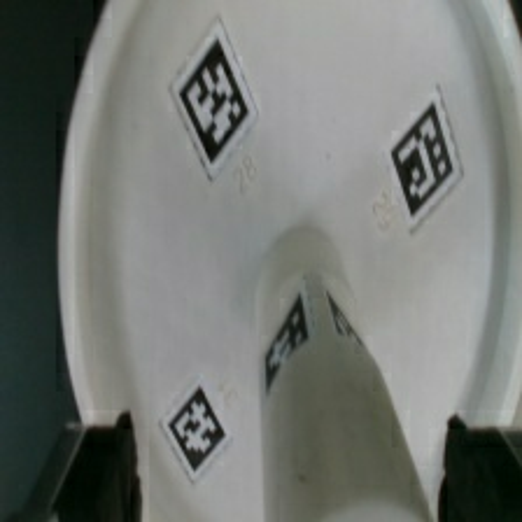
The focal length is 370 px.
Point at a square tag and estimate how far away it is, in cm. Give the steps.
Position in the image: (213, 96)
Endpoints: (183, 113), (245, 87)
Span in the image = √((245 - 183)² + (113 - 87)²) = 67 px
Physical span ≈ 2.6 cm
Depth = focal length · physical span / span in the image = 370 · 2.6 / 67 = 14.4 cm
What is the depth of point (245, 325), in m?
0.17
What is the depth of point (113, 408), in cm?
17.3
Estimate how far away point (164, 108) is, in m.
0.15
